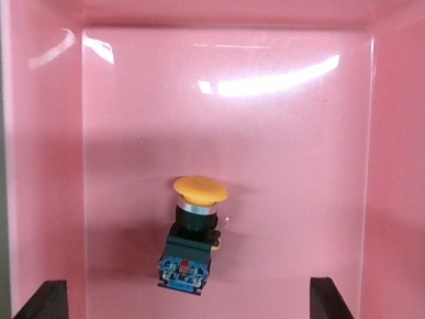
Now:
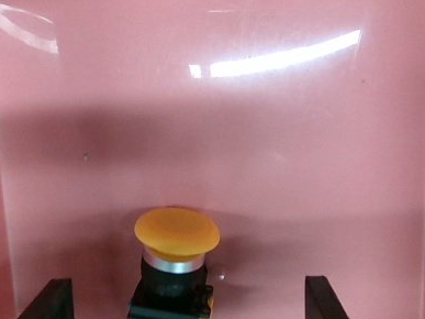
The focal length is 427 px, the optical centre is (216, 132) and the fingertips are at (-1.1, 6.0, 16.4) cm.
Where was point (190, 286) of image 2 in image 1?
[207, 224]
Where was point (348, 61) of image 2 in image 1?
[316, 87]
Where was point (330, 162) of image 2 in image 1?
[302, 152]
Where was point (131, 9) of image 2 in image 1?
[176, 47]
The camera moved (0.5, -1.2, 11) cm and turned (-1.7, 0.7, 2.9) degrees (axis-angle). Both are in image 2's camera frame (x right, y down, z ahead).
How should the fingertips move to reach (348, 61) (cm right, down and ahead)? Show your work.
Same point in image 1: (316, 87)
Lens distortion: small
With the camera's turn undone = (316, 87) rotated by (1.7, -0.7, -2.9) degrees = (308, 69)
Shift in x = 308 - 348 = -40 px
Pixels from centre = 308 - 216 = 92 px
Depth = (focal length * move right - pixels from centre * move ahead) / shift = (427 * 0.5 - 92 * 11) / (-40) = (213.5 - 1012) / (-40) = -798.5 / (-40) = 20.0 cm
Right of the camera = (x - centre x) * depth / focal length = (348 - 216) * 20.0 / 427 = 6.2 cm
Down from the camera = (y - centre y) * depth / focal length = (61 - 132) * 20.0 / 427 = -3.3 cm
Offset = (right, down, depth) - fingertips = (6.2, -3.3, 20.0) - (-1.1, 6.0, 16.4) = (7.3, -9.3, 3.6) cm
Would closing now pinch that exact spot? no
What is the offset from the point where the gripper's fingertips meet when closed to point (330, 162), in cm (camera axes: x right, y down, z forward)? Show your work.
Same point in image 1: (302, 152)
Lens distortion: small
With the camera's turn undone = (302, 152) rotated by (1.7, -0.7, -2.9) degrees = (297, 135)
Shift in x = 297 - 330 = -33 px
Pixels from centre = 297 - 216 = 81 px
Depth = (focal length * move right - pixels from centre * move ahead) / shift = (427 * 0.5 - 81 * 11) / (-33) = (213.5 - 891) / (-33) = -677.5 / (-33) = 20.5 cm
Right of the camera = (x - centre x) * depth / focal length = (330 - 216) * 20.5 / 427 = 5.5 cm
Down from the camera = (y - centre y) * depth / focal length = (162 - 132) * 20.5 / 427 = 1.4 cm
Offset = (right, down, depth) - fingertips = (5.5, 1.4, 20.5) - (-1.1, 6.0, 16.4) = (6.6, -4.6, 4.1) cm
Would closing now pinch that exact spot? no
